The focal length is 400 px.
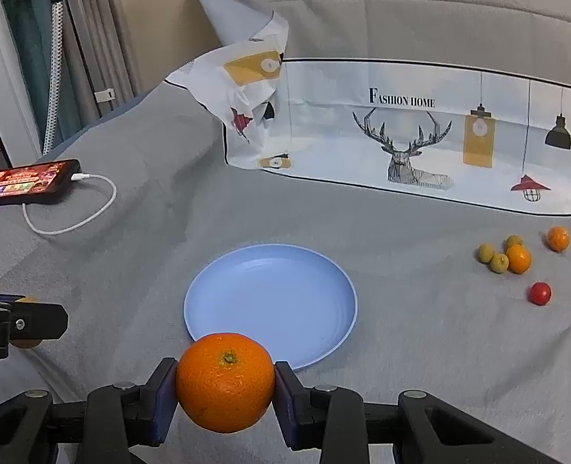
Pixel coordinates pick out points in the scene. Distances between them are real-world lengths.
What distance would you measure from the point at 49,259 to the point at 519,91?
30.32 inches

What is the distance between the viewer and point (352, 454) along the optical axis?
0.217 ft

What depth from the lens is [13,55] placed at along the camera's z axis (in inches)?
33.17

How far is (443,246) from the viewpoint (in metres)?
0.542

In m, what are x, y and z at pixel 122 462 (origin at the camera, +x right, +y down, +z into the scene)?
(-0.027, 0.040, 0.058)

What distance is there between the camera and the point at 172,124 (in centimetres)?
57.9

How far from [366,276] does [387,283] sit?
2.9 cm

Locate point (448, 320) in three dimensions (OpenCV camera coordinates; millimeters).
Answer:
(193, 98, 439)

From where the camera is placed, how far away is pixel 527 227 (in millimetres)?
563

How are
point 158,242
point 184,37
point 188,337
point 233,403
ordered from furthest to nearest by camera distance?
1. point 184,37
2. point 158,242
3. point 188,337
4. point 233,403

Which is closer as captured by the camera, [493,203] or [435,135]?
[493,203]

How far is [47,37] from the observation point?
77.2cm

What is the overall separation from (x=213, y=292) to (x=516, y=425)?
14.60 inches

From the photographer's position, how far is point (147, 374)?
1.286 ft

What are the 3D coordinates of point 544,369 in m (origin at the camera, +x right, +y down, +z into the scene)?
(0.293, 0.139, 0.361)

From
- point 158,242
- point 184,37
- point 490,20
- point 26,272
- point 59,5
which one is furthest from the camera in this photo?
point 184,37

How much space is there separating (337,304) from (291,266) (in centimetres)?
8.5

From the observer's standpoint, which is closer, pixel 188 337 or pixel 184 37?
pixel 188 337

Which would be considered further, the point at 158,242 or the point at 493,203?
the point at 493,203

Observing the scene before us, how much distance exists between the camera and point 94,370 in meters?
0.376

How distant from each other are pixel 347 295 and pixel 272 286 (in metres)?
0.094

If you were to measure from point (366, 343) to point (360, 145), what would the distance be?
0.447 meters

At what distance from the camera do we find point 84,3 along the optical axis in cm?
82.4
